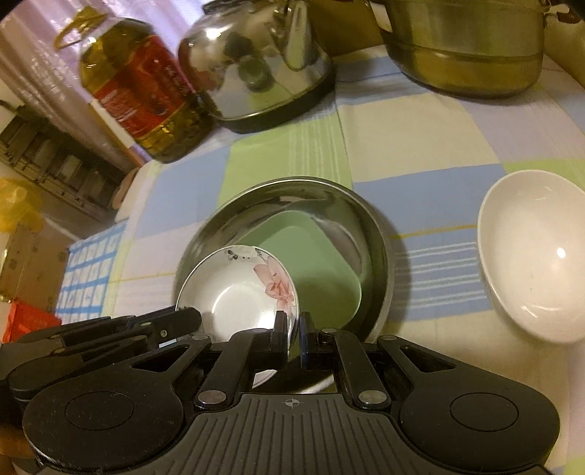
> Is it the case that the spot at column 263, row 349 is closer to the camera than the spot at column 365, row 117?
yes
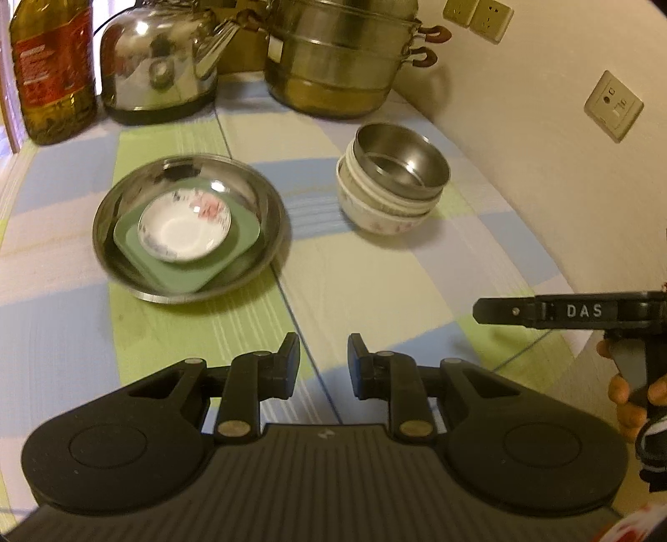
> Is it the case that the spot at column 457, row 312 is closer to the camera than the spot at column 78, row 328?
no
